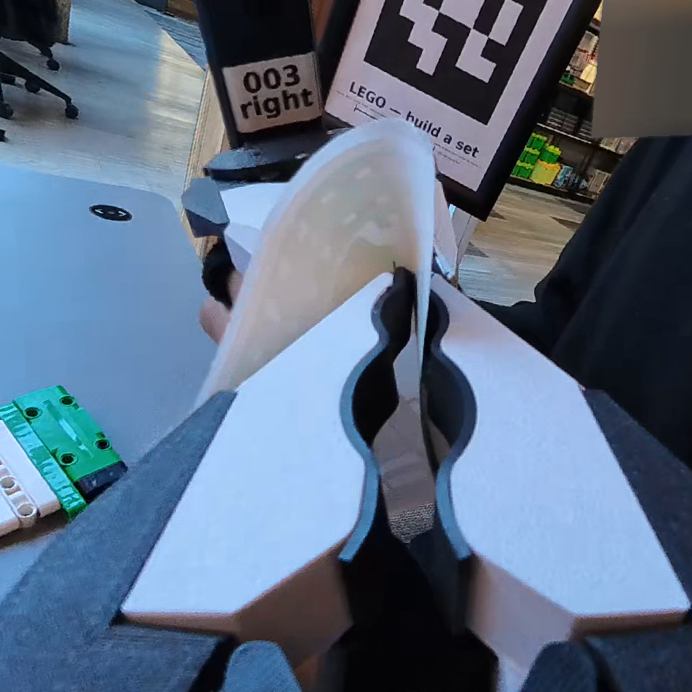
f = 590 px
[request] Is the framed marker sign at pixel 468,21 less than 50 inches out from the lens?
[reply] yes
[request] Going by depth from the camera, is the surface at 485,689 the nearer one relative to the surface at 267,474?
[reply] no
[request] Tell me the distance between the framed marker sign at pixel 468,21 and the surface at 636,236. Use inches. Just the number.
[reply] 15.1
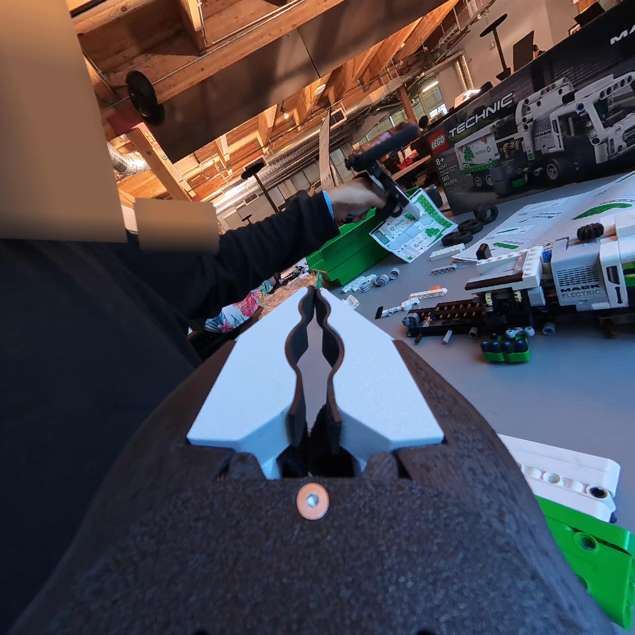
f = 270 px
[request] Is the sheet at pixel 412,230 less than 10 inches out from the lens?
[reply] no
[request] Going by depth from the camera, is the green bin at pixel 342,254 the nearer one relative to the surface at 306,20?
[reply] yes
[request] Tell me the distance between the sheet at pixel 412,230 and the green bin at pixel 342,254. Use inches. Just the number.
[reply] 6.2
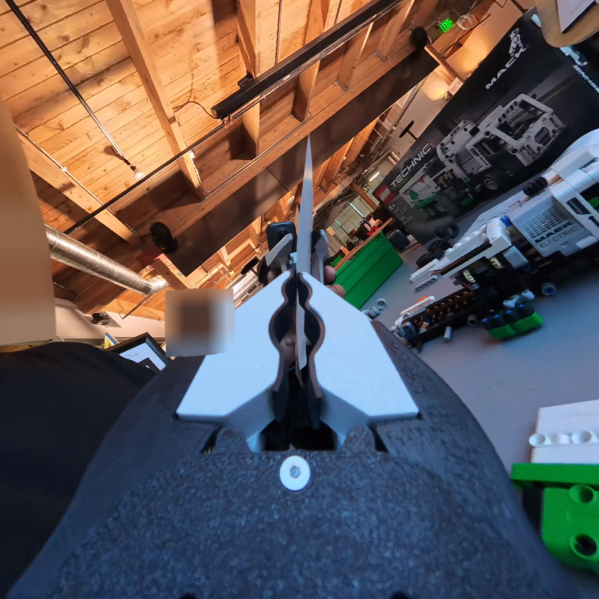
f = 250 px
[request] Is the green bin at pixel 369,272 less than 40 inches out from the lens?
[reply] yes
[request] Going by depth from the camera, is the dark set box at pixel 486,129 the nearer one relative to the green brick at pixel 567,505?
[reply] no
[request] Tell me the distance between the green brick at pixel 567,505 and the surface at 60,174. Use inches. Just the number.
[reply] 133.8
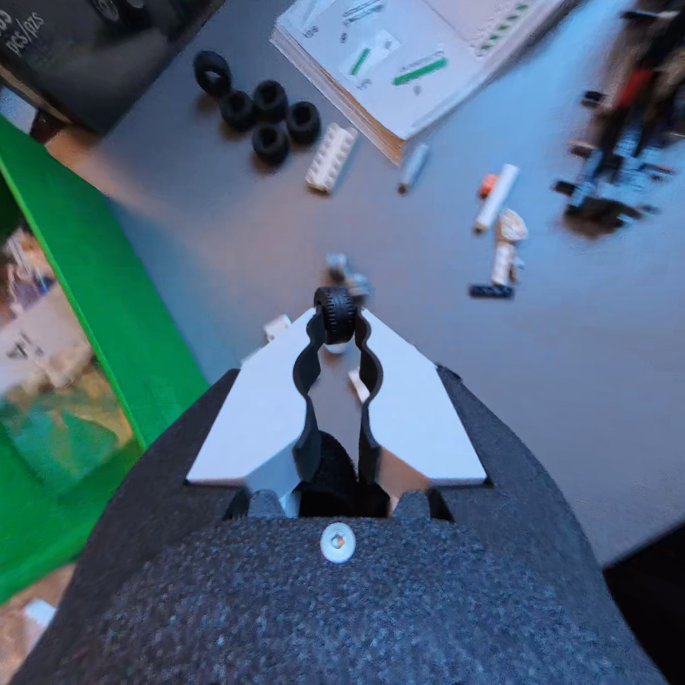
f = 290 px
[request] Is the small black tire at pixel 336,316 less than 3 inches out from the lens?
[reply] no
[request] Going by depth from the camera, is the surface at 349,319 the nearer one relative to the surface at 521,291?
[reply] yes
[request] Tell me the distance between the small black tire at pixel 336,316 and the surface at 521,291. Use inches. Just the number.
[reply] 6.7
